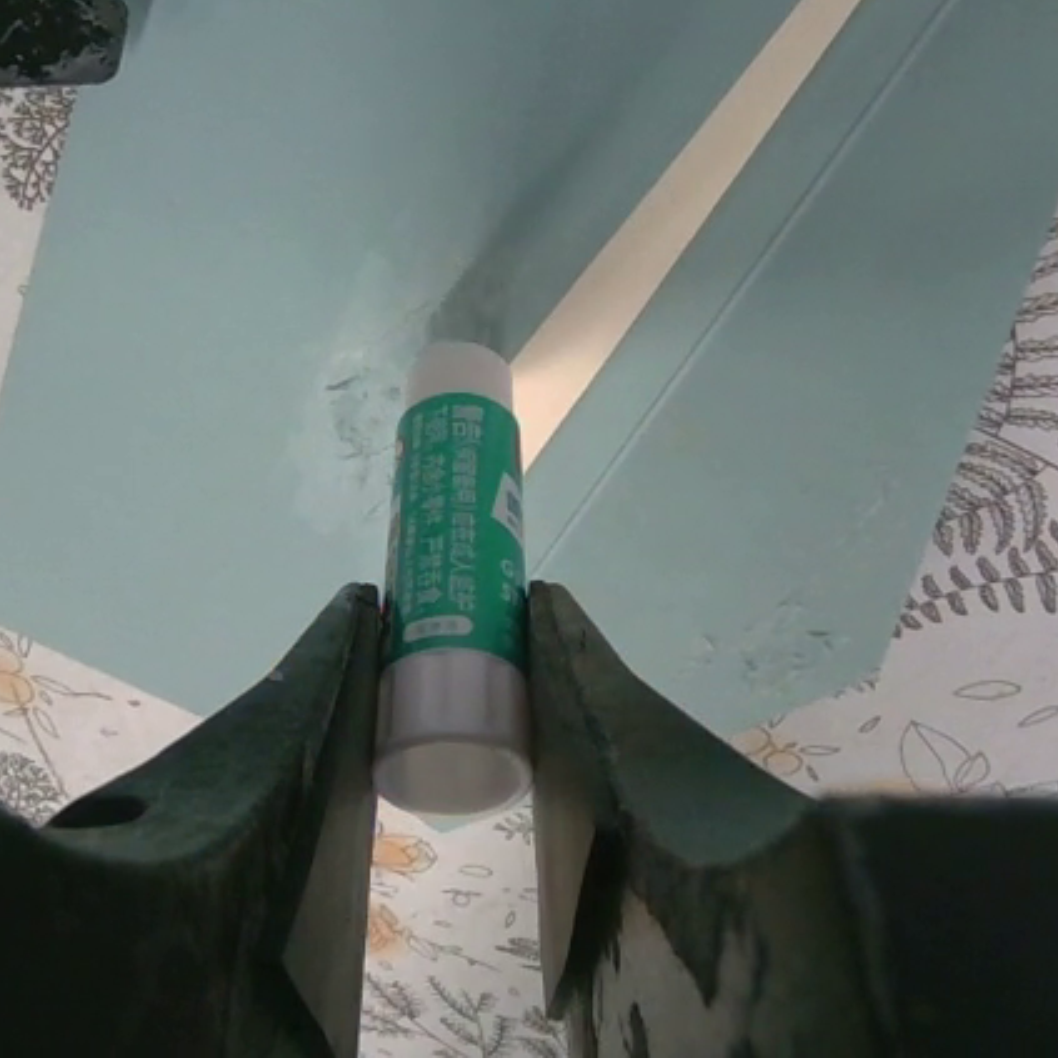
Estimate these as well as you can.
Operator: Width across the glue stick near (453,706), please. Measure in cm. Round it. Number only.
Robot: 2
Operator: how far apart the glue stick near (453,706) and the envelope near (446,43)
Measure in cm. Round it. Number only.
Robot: 10
